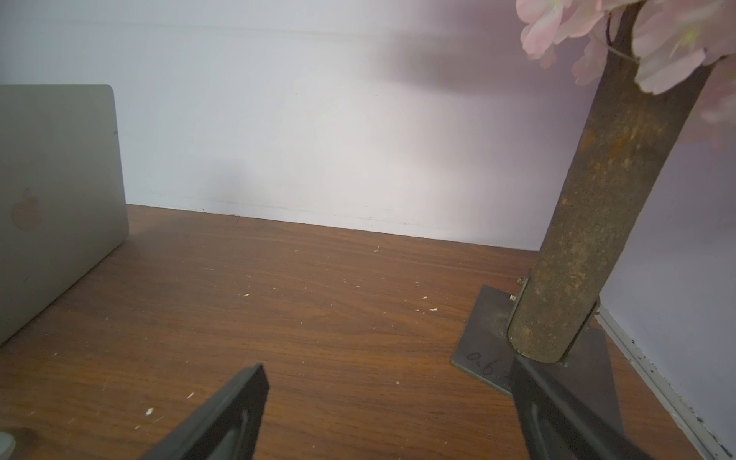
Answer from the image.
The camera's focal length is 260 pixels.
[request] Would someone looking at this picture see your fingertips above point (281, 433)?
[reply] Yes.
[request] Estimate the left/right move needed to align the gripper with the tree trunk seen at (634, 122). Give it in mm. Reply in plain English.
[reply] The left/right gap between the gripper fingers and the tree trunk seen at (634, 122) measures 167 millimeters to the right.
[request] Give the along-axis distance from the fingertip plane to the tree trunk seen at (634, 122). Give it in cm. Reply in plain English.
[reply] To be level with the tree trunk seen at (634, 122), the gripper must still advance 12.1 centimeters.
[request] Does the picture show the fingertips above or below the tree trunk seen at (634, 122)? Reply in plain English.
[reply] In the picture, the fingertips are below the tree trunk seen at (634, 122).
